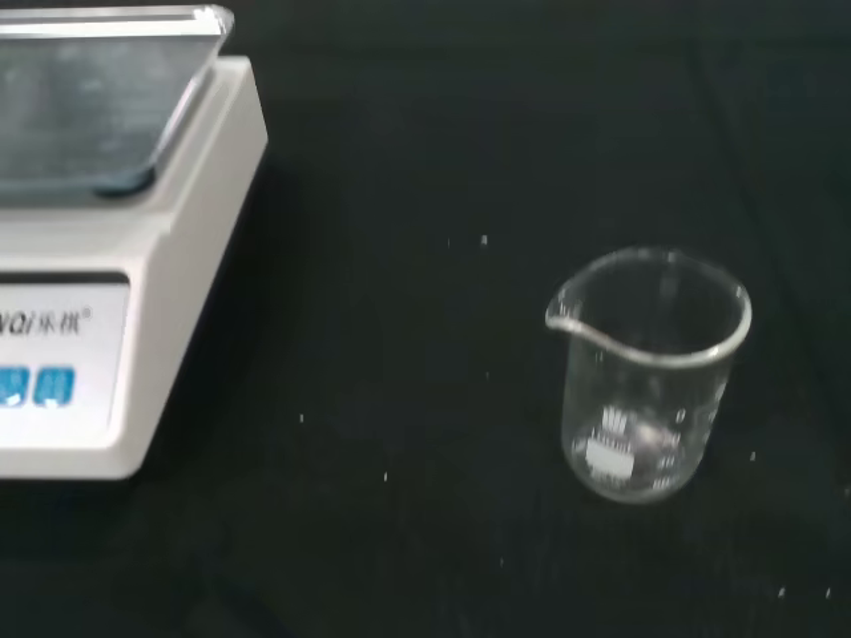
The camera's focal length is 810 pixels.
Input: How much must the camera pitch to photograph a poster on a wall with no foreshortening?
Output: ~45°
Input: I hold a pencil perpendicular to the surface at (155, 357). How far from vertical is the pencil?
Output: ~86°
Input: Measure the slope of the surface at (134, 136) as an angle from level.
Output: ~1°
